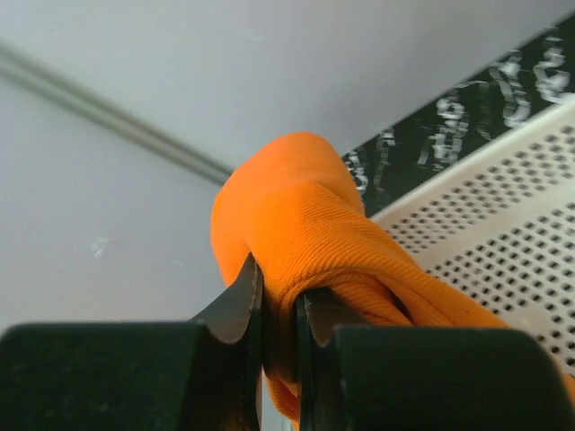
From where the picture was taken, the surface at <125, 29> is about 15.8 in away.
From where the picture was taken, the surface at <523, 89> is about 15.2 in away.
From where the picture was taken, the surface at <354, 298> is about 3.9 in away.
